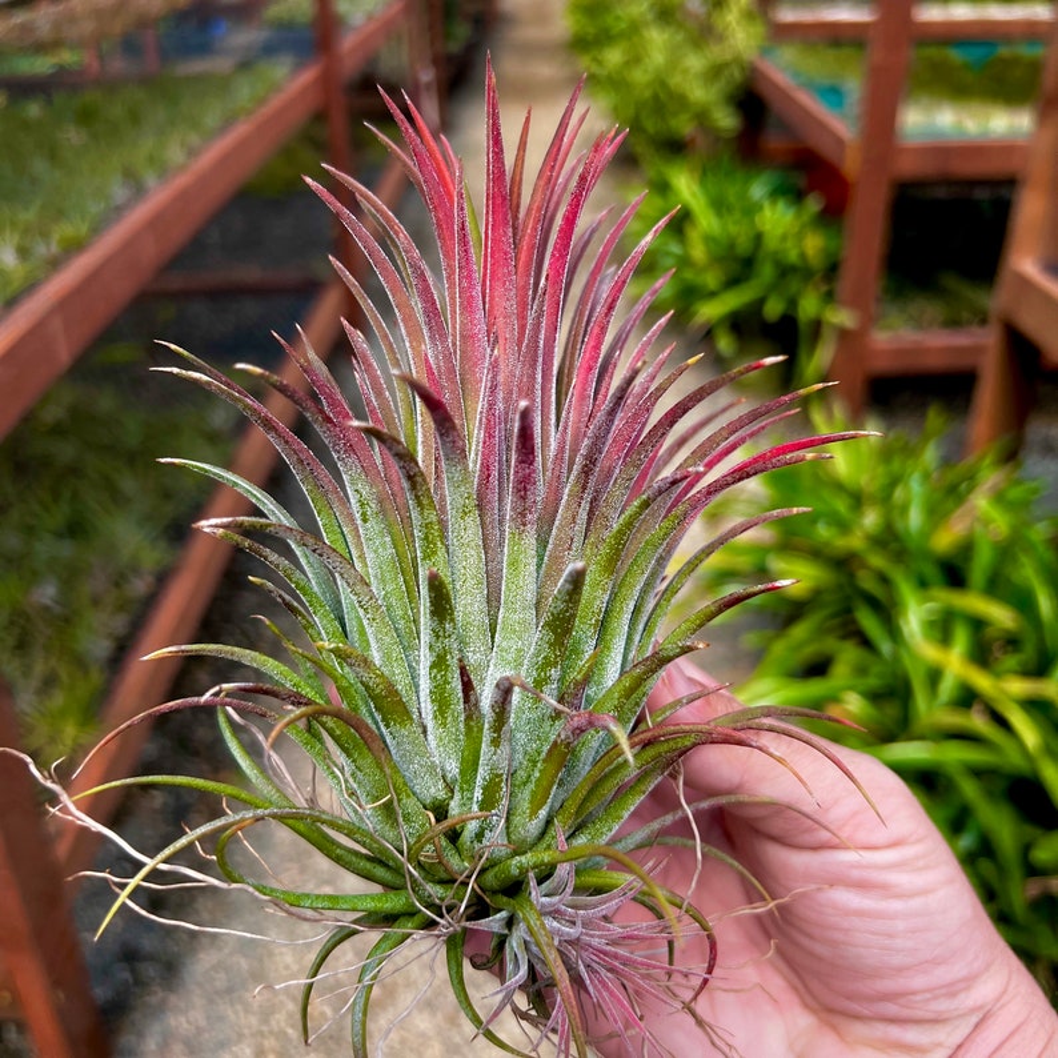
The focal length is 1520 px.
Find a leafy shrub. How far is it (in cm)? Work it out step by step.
Pixel: (741, 249)
Edges: (650, 180), (837, 319)
Size in pixels = √((837 - 650)² + (319 - 180)²) = 233 px
True size ≈ 45.0 cm
Distance from the camera = focal length · true size / size in pixels = 1520 · 45.0 / 233 = 293.6 cm
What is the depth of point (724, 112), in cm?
356.1
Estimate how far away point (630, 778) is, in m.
1.00
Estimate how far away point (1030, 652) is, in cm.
171.9
